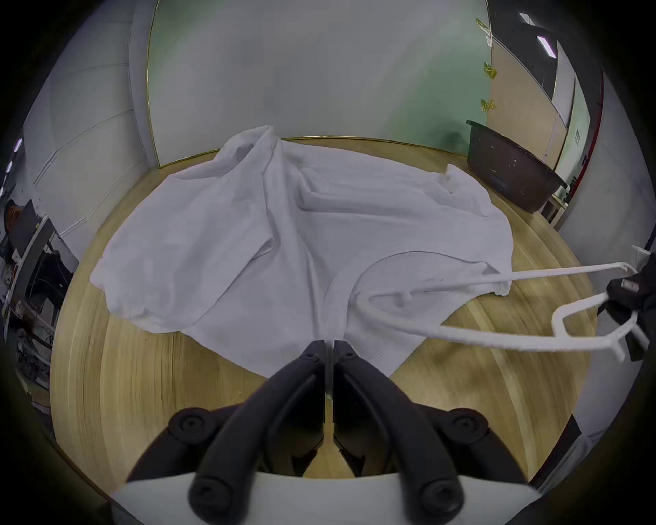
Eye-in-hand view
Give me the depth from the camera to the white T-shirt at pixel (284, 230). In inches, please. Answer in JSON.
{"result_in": 7.1}

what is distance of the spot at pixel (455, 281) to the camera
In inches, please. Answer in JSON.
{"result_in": 7.0}

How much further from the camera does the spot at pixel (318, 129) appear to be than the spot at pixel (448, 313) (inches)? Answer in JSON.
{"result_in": 10.5}

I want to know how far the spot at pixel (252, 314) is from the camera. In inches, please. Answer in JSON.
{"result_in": 5.8}

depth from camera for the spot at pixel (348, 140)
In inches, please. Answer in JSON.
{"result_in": 18.1}

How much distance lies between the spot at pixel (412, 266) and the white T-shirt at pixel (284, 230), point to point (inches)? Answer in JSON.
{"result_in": 5.2}

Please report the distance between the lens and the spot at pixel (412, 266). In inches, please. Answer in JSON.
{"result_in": 7.4}

